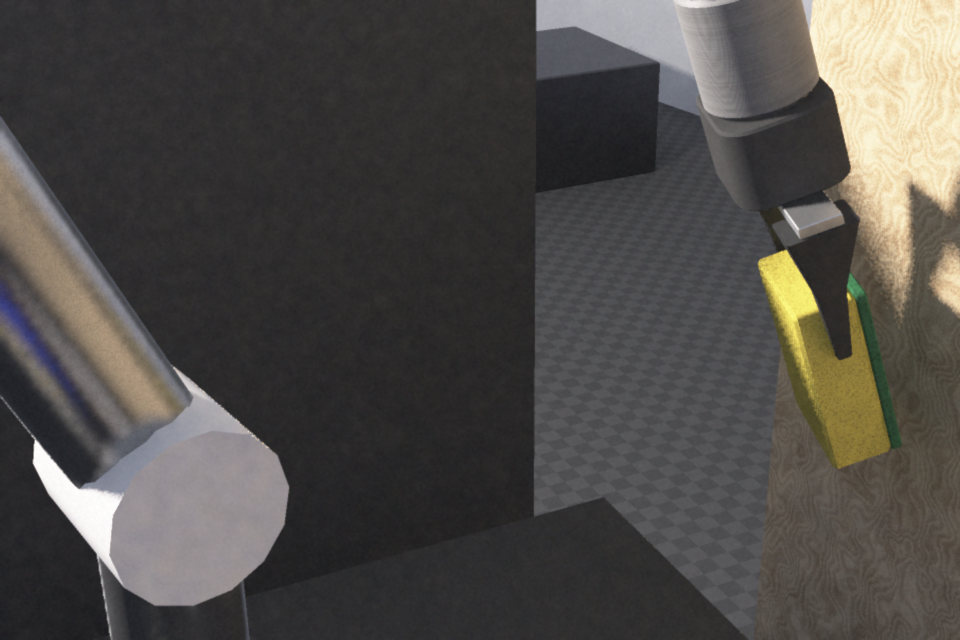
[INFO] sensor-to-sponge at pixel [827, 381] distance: 692mm.
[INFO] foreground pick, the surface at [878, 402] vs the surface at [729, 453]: The surface at [878, 402].
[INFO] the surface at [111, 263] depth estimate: 756mm.
